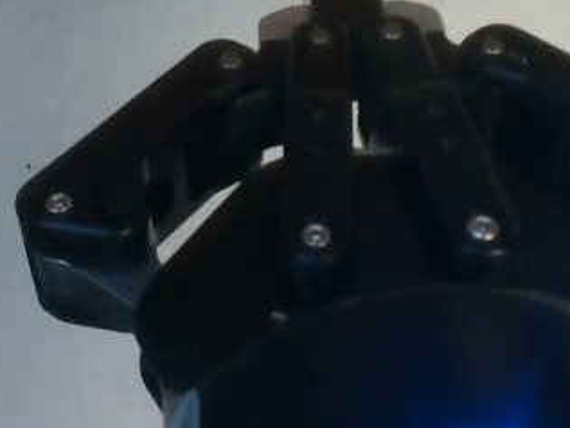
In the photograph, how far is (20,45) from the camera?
408 millimetres

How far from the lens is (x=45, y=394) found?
48.7cm

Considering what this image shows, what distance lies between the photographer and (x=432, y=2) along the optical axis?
409 millimetres

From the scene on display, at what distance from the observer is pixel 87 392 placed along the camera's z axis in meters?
0.49

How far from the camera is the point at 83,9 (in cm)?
40.3

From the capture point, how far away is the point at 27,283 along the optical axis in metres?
0.46

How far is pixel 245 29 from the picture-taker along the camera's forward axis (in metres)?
0.41

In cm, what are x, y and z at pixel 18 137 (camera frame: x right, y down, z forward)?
(-10.6, -3.0, 42.6)

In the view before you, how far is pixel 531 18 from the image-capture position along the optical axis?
414 millimetres

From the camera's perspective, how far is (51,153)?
1.411ft
